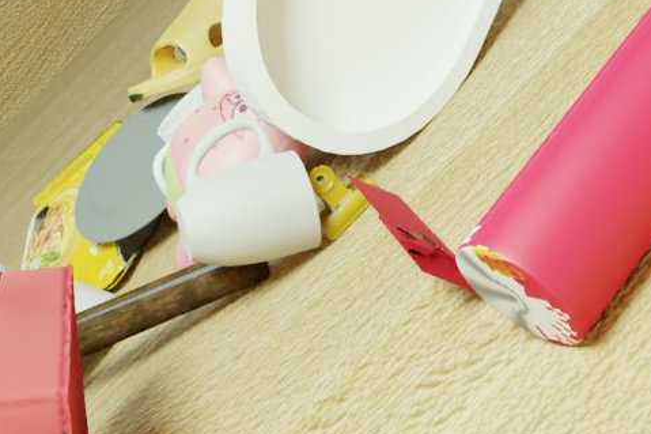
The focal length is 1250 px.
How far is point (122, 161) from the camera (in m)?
1.219
